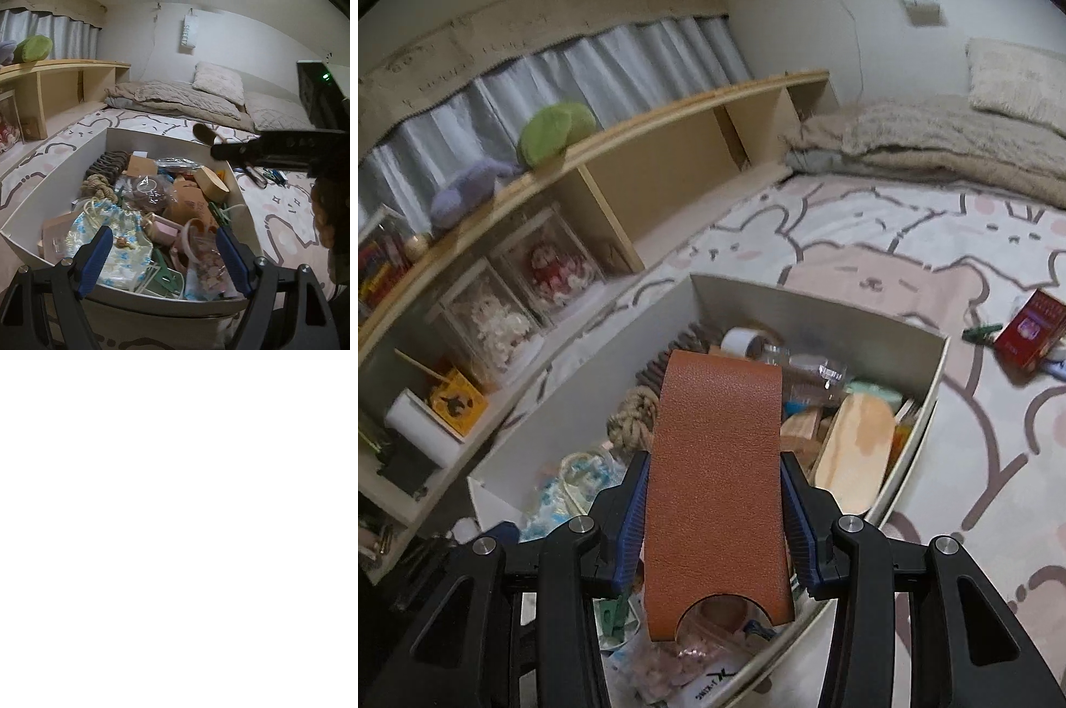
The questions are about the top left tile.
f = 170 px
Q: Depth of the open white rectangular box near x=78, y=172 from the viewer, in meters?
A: 0.246 m
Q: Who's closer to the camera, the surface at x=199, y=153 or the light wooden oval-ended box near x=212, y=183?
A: The light wooden oval-ended box near x=212, y=183
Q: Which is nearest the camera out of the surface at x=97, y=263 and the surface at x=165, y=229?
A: The surface at x=97, y=263
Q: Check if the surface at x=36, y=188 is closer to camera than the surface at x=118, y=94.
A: Yep
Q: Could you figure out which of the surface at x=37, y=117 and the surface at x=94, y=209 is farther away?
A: The surface at x=37, y=117
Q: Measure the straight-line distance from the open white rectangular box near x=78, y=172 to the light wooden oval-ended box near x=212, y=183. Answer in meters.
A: 0.221 m
